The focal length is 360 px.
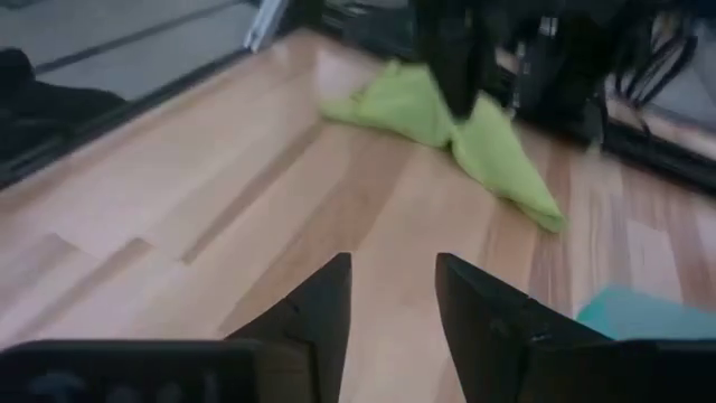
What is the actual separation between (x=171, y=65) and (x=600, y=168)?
490 mm

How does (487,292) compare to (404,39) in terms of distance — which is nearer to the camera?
(487,292)

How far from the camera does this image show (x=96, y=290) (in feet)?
0.714

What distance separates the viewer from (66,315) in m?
0.205

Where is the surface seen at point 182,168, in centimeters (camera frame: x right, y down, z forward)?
(-14.3, -2.8, 29.4)

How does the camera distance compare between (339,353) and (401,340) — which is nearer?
(339,353)

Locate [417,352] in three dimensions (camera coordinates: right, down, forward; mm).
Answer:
(37, 95, 232)

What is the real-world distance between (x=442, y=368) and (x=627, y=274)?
204 millimetres

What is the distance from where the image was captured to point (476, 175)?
0.359 meters

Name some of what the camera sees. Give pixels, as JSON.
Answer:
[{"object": "lime towel", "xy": [449, 118]}]

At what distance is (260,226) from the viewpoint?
27.2cm

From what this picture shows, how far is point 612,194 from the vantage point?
15.30 inches

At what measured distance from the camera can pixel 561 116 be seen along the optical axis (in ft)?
1.444

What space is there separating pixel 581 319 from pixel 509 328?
259mm

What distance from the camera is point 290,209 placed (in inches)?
11.34

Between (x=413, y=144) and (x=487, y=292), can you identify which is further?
(x=413, y=144)

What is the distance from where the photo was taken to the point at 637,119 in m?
0.462

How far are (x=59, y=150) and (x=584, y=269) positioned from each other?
43.7cm
